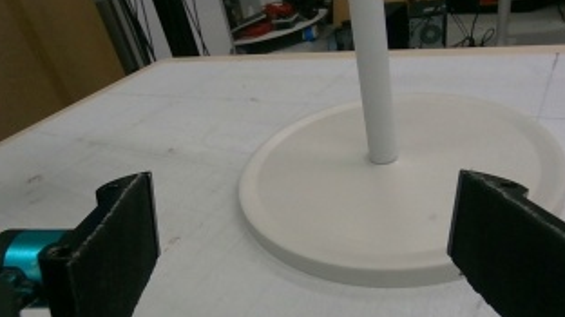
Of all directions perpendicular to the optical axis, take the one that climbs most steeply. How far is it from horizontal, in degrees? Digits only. 60
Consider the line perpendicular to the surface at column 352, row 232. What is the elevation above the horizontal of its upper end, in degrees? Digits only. 89
